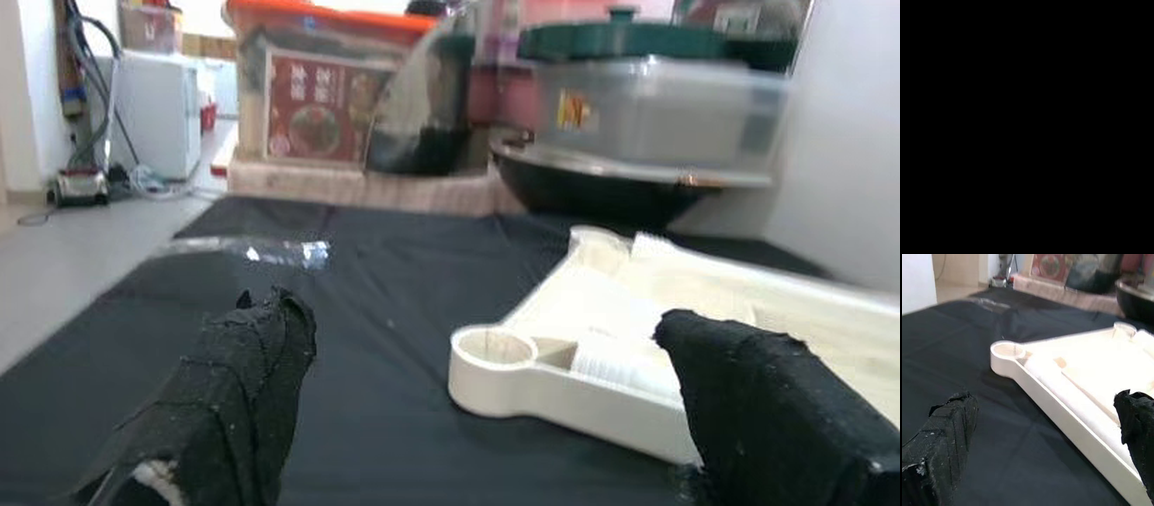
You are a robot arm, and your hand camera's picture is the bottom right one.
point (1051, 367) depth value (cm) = 30
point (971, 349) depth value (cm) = 39
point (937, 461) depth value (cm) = 6
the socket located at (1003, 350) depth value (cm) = 35
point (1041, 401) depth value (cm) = 28
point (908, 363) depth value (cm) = 33
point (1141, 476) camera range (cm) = 8
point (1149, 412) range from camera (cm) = 8
